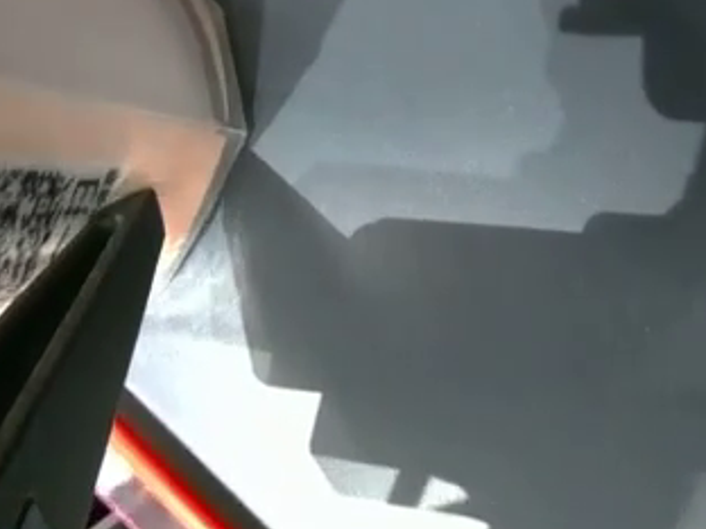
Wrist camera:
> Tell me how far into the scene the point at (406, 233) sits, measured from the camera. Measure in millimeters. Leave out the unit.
152
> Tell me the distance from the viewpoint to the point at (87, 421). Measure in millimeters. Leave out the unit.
97
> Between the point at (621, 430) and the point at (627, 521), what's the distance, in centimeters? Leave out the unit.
1.9
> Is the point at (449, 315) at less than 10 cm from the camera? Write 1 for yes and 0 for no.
0
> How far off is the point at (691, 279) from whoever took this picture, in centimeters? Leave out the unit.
13.9
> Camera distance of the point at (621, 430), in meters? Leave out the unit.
0.147
